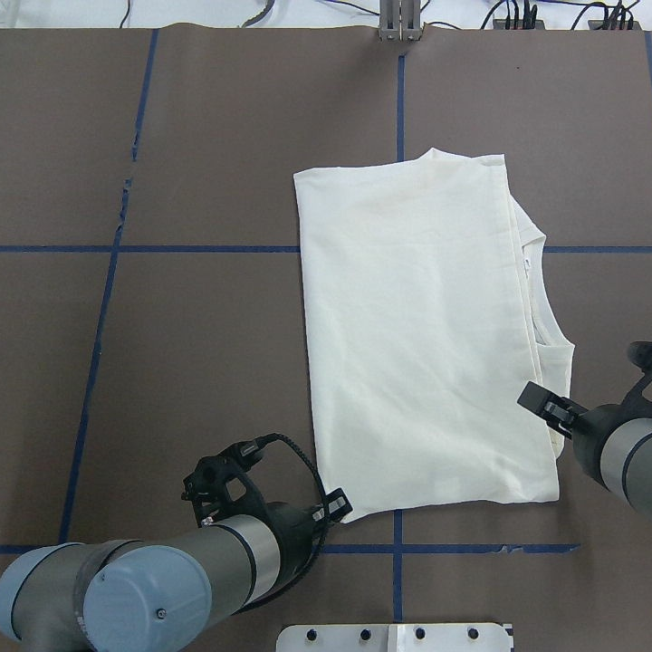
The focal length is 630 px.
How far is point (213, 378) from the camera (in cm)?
82.8
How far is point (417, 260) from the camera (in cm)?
88.3
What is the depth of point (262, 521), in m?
0.570
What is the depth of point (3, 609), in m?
0.496
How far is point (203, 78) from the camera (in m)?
0.997
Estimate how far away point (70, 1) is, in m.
1.200
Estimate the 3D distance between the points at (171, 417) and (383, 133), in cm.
51.5
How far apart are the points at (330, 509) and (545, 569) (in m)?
0.285
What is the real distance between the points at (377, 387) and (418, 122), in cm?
42.8
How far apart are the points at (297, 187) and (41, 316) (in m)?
0.390
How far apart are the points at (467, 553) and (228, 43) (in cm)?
86.0
